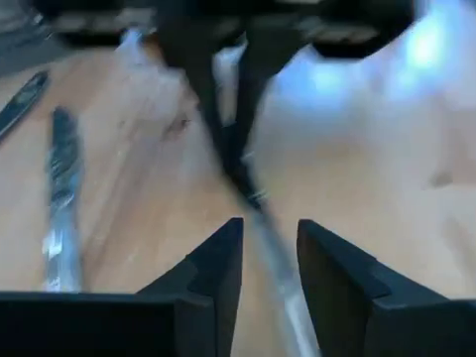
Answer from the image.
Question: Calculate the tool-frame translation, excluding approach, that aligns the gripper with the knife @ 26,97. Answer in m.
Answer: left: 0.198m, up: 0.029m

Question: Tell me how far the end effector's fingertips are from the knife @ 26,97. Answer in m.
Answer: 0.275m

